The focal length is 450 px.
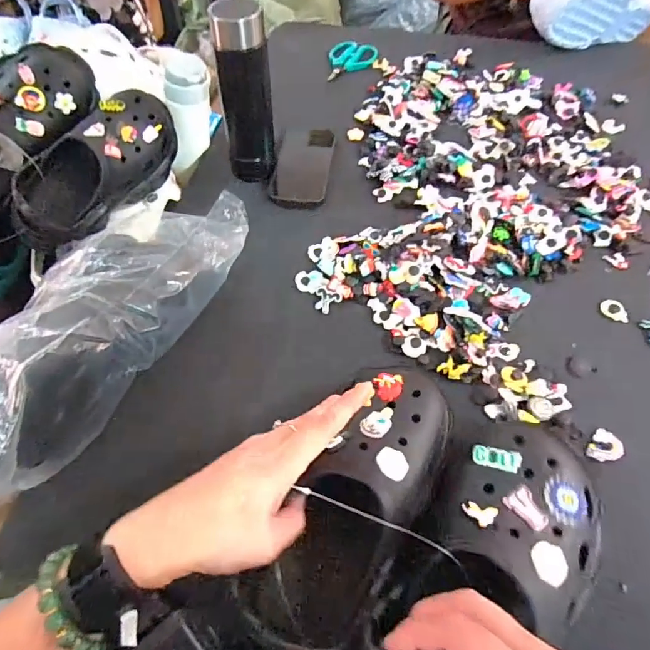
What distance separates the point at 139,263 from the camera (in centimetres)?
41.4

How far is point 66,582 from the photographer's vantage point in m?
0.238

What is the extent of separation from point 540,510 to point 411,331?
218 millimetres

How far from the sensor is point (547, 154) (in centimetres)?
64.8

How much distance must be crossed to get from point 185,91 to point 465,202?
1.333 ft

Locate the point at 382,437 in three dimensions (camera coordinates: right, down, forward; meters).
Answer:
(0.042, 0.084, 0.341)

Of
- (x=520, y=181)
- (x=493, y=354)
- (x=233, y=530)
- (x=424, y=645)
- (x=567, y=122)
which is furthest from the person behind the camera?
(x=567, y=122)

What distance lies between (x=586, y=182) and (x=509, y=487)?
18.06 inches

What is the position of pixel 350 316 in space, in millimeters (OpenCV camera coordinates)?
(27, -10, 502)

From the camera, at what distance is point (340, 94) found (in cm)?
73.3

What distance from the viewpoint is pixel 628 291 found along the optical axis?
523 mm

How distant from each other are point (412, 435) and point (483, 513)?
0.068 m

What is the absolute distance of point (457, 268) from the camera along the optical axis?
20.31 inches

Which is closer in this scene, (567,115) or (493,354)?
(493,354)

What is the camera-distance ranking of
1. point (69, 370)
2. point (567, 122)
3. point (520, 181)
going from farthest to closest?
point (567, 122) → point (520, 181) → point (69, 370)

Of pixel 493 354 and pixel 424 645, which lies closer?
pixel 424 645

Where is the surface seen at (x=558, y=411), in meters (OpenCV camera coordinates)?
(0.217, 0.081, 0.441)

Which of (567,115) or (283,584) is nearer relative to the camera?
(283,584)

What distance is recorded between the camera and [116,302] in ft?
1.229

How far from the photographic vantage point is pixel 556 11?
736 millimetres

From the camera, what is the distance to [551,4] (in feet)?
2.402

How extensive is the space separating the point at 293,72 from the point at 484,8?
476 millimetres

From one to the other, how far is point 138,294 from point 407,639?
319 mm
